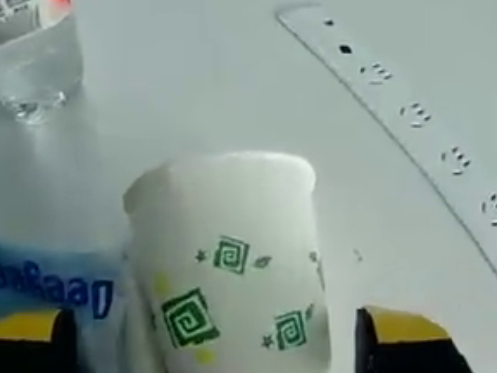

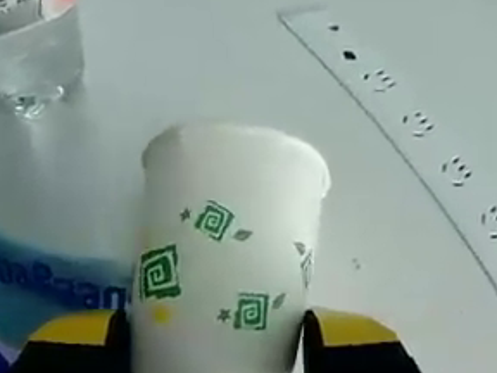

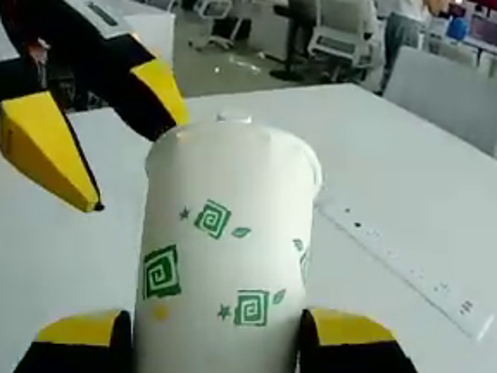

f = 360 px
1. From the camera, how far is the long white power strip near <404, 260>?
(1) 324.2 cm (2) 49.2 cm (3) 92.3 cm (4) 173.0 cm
2
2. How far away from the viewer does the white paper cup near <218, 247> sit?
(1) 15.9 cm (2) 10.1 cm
2
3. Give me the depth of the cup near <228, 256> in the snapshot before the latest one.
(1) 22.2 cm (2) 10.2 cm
2
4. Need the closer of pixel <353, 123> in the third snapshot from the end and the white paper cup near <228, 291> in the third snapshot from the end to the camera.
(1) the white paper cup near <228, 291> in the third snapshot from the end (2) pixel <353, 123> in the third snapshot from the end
1
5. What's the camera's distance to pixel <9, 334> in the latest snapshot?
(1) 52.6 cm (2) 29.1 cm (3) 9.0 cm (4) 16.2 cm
2
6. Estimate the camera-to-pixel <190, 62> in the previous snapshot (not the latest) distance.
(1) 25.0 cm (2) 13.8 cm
1
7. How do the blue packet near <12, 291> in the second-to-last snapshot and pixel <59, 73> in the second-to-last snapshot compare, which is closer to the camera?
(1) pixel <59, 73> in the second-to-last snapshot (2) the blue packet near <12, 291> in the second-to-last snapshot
2
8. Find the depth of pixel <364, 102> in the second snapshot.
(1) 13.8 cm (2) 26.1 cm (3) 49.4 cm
2
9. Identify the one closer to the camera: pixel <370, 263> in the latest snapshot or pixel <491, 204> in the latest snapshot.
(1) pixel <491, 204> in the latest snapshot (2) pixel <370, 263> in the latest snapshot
2
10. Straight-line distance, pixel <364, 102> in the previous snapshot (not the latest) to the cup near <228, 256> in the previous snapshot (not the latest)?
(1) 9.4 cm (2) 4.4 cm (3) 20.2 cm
3
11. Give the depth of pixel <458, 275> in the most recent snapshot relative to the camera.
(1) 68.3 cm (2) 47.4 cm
2
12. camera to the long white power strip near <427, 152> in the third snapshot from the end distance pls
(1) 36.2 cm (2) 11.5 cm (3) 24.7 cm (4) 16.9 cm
3
